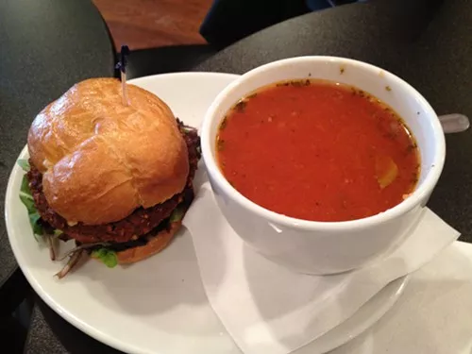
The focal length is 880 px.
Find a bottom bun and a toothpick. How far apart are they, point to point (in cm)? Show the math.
Bottom bun: pixel (150, 245), depth: about 49.7 cm
Toothpick: pixel (124, 73), depth: about 47.6 cm
Gap in the image plane: about 9.6 cm
Depth gap = 49.7 - 47.6 = 2.1 cm
Total distance = sqrt(gap in the image plane^2 + depth gap^2) = sqrt(9.6^2 + 2.1^2) = 9.8 cm
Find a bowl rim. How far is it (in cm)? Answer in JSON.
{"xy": [323, 224], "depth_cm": 41.2}
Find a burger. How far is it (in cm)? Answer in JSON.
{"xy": [109, 173], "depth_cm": 47.4}
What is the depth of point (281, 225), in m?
0.42
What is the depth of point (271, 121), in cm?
46.8
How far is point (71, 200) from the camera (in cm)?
47.4
